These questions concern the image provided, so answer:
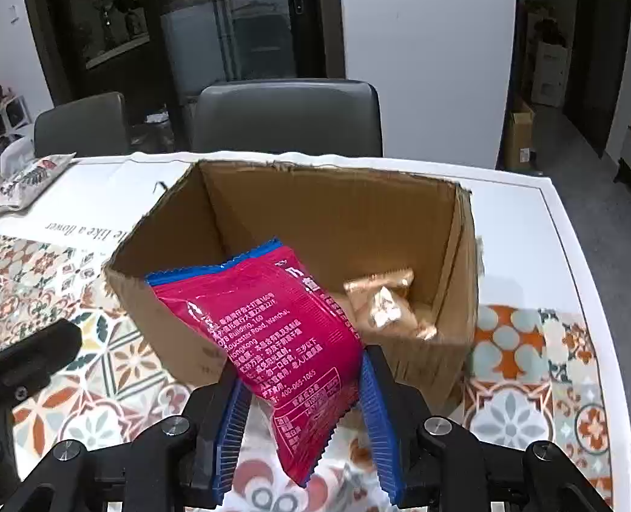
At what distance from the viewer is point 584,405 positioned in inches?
10.44

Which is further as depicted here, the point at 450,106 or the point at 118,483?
the point at 450,106

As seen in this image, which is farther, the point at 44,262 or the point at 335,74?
the point at 335,74

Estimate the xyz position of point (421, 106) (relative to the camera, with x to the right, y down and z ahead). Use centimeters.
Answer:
(39.0, -54.5, 125.8)

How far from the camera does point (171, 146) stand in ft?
7.595

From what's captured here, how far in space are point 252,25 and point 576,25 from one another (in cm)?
281.1

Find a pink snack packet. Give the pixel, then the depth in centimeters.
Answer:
[263, 328], 10.1 centimeters

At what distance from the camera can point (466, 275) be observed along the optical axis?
0.210 m

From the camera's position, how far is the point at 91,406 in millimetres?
305

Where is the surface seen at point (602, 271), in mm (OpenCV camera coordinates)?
(1292, 69, 1317)

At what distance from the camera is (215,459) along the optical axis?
0.067m

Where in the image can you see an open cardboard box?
[172, 322]

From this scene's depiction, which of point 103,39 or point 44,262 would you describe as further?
point 103,39

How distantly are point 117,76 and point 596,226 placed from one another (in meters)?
2.912

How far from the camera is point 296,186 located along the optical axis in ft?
1.018

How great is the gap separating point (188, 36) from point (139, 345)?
147.4 cm

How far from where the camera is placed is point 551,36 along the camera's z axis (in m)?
2.434

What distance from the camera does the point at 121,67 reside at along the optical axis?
6.410 feet

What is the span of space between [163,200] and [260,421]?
7.97 inches
